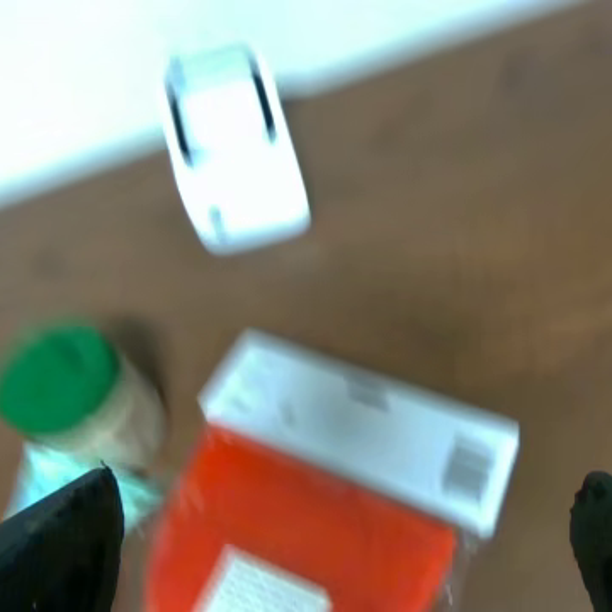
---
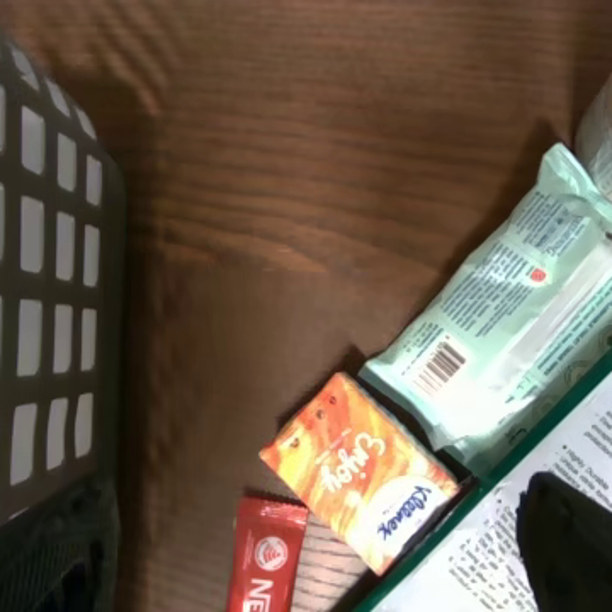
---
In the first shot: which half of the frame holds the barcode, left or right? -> right
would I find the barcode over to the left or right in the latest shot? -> right
